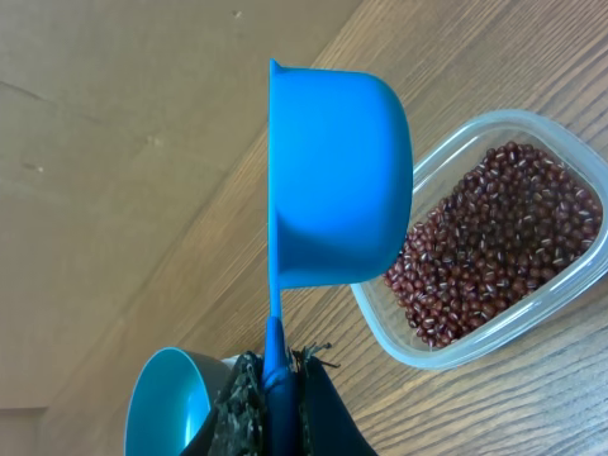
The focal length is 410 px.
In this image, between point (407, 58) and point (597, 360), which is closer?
point (597, 360)

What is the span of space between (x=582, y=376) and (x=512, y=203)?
0.110m

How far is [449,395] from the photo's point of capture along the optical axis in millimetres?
300

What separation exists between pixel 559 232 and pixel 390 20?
0.979ft

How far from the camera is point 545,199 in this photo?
241mm

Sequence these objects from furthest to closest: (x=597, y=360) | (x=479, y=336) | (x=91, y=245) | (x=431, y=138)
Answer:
(x=91, y=245)
(x=431, y=138)
(x=597, y=360)
(x=479, y=336)

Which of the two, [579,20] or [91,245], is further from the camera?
[91,245]

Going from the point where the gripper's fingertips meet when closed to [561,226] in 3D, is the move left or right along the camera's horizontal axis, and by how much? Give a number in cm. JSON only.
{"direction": "right", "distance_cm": 14.6}

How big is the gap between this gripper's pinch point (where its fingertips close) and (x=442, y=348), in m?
0.192

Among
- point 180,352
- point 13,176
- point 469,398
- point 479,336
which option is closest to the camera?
point 479,336

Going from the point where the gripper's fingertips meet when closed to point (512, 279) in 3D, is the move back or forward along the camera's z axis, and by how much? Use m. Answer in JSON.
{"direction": "forward", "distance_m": 0.142}

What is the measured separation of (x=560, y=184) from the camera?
23.7 centimetres

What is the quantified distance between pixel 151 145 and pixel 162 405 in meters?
0.315

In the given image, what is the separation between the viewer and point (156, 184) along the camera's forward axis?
0.573m

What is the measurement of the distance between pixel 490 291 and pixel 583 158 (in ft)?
0.282

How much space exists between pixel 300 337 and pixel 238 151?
11.23 inches

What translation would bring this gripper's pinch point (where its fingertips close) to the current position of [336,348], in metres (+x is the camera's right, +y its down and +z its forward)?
(0.033, 0.078, 0.288)

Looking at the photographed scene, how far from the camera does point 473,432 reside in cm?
28.3

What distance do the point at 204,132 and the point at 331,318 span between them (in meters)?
0.299

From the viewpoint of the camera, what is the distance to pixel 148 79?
46.0 cm

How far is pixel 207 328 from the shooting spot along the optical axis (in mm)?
544

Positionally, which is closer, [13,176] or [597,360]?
[597,360]

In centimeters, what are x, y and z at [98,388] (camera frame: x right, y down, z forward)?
(-39.3, 30.6, 76.9)

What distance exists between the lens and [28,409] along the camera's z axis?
3.104 feet

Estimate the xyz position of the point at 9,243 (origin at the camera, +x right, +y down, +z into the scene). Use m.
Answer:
(-0.417, 0.022, 0.566)

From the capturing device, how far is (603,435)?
0.771 ft

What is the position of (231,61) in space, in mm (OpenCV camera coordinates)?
(-85, -195, 477)
